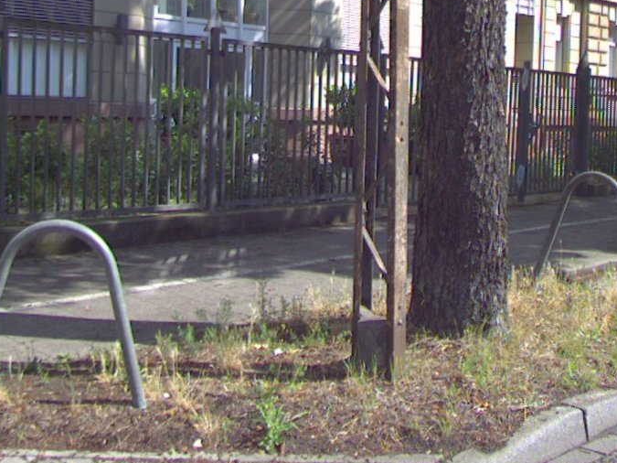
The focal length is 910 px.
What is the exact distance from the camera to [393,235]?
4651 mm

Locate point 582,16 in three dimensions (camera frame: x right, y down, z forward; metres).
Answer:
(8.03, -6.04, 26.28)

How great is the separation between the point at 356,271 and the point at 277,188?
2834mm

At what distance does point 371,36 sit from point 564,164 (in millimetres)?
10516

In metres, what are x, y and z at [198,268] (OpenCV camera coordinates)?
(-0.91, 0.29, 7.61)

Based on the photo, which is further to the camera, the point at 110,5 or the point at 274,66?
the point at 110,5

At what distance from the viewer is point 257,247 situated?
8.68 metres

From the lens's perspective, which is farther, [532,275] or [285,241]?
[285,241]

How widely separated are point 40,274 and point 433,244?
3.26 meters

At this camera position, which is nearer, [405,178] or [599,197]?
[405,178]

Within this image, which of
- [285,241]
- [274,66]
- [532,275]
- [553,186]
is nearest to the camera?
[532,275]

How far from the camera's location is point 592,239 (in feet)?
33.3

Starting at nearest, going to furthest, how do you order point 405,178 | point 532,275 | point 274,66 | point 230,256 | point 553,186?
point 405,178
point 532,275
point 230,256
point 274,66
point 553,186

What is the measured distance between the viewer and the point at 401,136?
4.57 m

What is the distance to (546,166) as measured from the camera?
681 inches

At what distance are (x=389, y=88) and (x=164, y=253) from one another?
4.10 m

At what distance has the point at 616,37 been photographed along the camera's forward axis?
28.4 meters

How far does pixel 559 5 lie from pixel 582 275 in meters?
18.7

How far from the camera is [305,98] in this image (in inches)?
727

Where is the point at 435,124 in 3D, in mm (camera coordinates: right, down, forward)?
(749, -604, 5340)

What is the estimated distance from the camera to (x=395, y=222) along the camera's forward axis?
182 inches

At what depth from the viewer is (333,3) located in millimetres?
18629

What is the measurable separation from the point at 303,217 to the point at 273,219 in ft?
1.56
